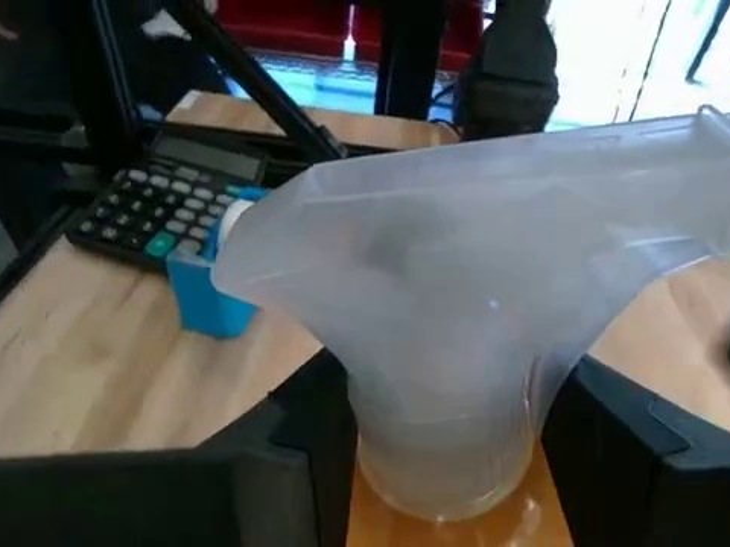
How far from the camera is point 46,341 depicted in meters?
0.35

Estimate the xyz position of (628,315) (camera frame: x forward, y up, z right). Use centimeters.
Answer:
(40.7, -3.6, 23.0)

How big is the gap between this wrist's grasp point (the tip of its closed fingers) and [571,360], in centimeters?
3.1

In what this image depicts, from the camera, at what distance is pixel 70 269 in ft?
1.32

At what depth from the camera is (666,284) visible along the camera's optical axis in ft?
1.44

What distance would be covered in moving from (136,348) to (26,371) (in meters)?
0.06

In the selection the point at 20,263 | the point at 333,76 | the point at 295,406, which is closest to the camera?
the point at 295,406

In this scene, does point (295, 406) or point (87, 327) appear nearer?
point (295, 406)

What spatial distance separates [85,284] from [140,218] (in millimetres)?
70

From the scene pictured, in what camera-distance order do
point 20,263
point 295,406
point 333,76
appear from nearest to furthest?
point 295,406, point 20,263, point 333,76

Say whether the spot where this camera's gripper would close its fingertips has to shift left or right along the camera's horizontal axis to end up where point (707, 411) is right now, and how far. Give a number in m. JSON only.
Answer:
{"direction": "right", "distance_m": 0.235}

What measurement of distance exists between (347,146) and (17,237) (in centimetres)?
31.4

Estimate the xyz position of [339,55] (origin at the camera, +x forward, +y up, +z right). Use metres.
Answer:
(2.368, 1.042, -0.112)

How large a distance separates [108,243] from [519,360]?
1.322 ft

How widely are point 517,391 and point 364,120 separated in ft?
1.90

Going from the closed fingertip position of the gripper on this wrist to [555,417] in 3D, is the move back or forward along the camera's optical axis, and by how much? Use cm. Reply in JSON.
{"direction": "back", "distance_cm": 2.1}

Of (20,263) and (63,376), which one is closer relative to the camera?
(63,376)

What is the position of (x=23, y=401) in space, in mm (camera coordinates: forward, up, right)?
(318, -78, -207)

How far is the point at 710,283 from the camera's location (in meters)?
0.45

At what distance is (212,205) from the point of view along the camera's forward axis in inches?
17.13

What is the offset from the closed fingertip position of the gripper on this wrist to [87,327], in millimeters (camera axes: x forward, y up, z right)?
(255, -19, -214)

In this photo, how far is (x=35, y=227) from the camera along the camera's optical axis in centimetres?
44.1

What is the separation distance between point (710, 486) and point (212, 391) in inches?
12.51

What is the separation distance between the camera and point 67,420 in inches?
12.20

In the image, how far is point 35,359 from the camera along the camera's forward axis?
0.34 m

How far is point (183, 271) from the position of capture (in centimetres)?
32.8
